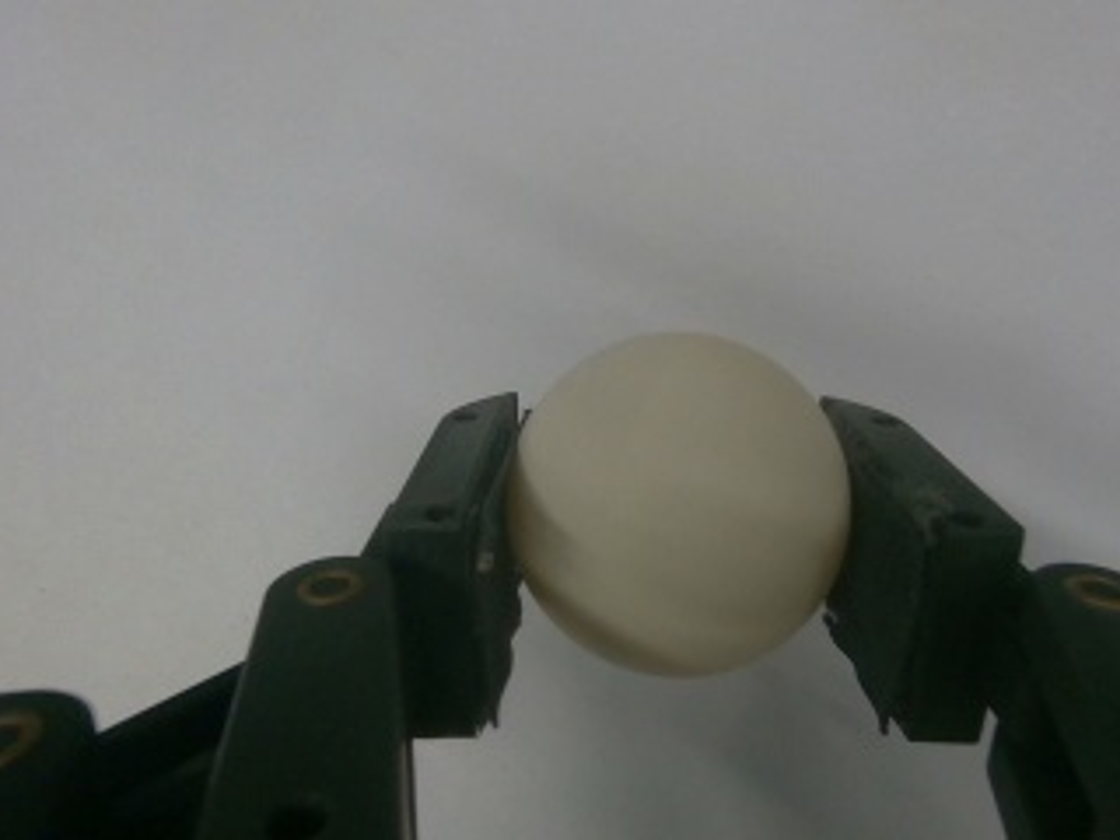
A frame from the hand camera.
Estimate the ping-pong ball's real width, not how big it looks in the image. approximately 38mm
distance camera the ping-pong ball approximately 81mm
